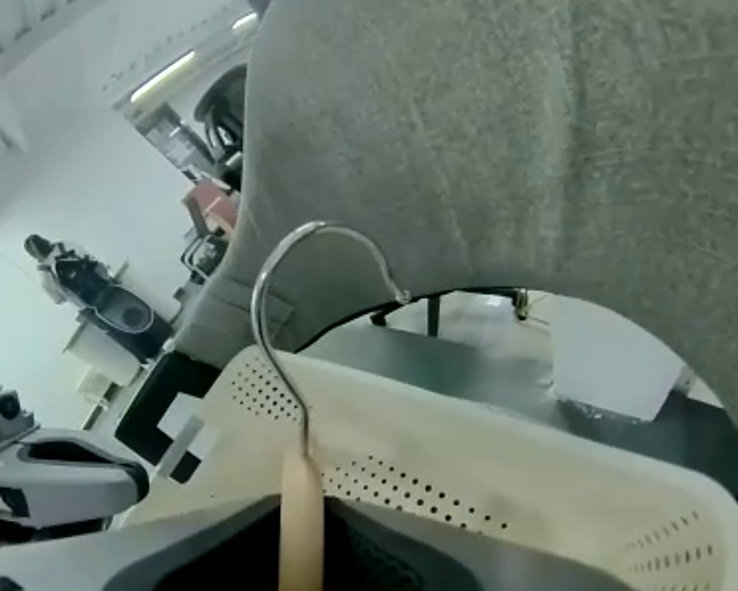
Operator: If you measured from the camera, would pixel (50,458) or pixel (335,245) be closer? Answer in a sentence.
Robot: Of pixel (50,458) and pixel (335,245), nearest the camera position is pixel (50,458).
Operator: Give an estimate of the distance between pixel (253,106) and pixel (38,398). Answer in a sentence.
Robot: distance from pixel (253,106) to pixel (38,398) is roughly 3.64 m
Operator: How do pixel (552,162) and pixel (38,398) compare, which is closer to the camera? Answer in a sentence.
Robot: The nearer to the camera, of pixel (552,162) and pixel (38,398), is pixel (552,162).
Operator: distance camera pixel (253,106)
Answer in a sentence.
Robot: Pixel (253,106) is at a depth of 0.21 m.
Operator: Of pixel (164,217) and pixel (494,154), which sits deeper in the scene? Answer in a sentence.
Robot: Ranking pixel (164,217) and pixel (494,154) by depth, the farther comes out as pixel (164,217).
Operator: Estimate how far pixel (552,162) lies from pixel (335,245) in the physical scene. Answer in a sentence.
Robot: Pixel (552,162) lies at a distance from pixel (335,245) of about 0.17 m.
